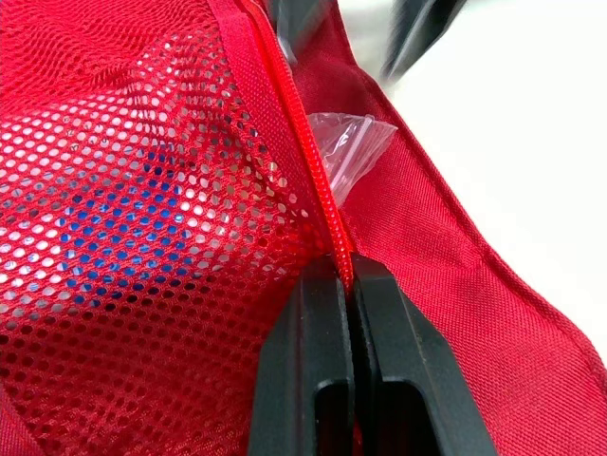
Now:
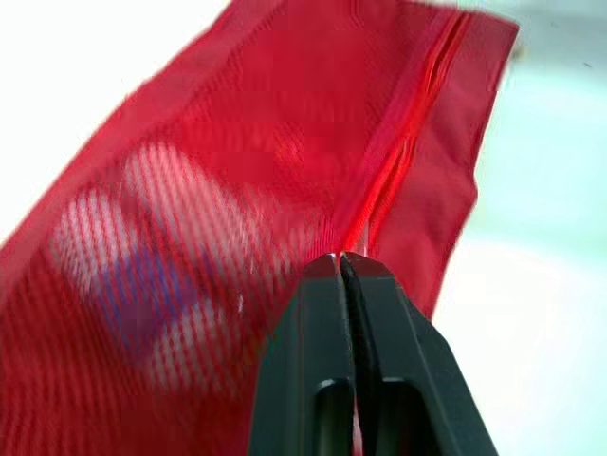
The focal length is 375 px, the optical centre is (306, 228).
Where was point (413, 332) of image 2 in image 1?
on the gripper
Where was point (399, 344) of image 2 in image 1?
on the gripper
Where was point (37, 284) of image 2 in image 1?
out of view
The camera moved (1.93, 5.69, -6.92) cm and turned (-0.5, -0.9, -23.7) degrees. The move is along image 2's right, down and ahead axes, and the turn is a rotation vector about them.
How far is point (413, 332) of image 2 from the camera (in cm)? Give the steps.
In image 1: it moves with the camera, so can't triangulate
Depth ≈ 6.3 cm
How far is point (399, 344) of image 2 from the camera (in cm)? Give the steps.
In image 1: it moves with the camera, so can't triangulate
Depth ≈ 6.1 cm
